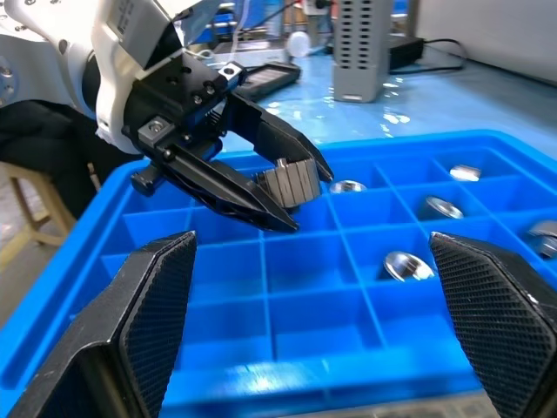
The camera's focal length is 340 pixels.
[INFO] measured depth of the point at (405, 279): 20 cm
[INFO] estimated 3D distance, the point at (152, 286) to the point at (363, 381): 10 cm
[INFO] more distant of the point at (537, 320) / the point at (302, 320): the point at (302, 320)
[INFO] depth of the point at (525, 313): 6 cm
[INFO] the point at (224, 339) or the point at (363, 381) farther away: the point at (224, 339)
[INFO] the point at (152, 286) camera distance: 7 cm
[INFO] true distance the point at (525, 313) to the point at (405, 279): 14 cm
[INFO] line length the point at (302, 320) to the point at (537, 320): 14 cm
